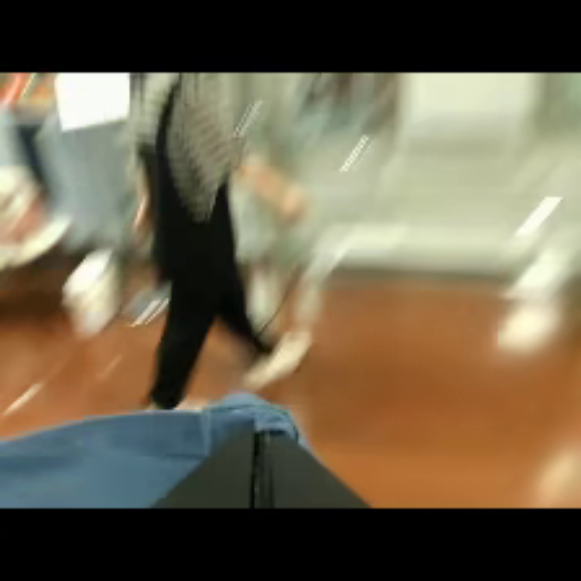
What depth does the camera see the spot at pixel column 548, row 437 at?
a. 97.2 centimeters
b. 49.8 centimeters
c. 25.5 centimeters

a

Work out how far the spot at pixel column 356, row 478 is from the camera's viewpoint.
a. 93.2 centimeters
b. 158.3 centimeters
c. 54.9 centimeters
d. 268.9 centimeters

a

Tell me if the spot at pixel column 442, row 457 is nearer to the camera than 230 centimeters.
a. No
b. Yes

b

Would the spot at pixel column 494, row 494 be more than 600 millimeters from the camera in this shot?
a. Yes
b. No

a

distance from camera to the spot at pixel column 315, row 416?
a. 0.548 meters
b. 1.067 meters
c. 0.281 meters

b

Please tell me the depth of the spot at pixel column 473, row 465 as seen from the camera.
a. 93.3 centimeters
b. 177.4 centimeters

a

